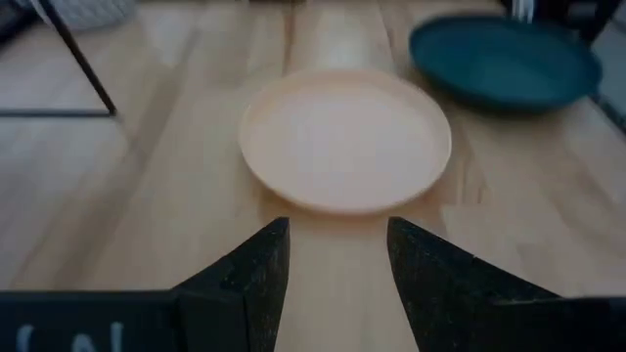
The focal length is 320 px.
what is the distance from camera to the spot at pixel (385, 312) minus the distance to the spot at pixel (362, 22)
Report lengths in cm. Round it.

-27 centimeters.

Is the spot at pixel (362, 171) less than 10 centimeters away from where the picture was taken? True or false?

False.

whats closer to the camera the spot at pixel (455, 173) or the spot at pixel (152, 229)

The spot at pixel (152, 229).

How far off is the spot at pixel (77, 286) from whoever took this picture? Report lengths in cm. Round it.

21 centimeters.

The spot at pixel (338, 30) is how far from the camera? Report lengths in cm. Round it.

45 centimeters.

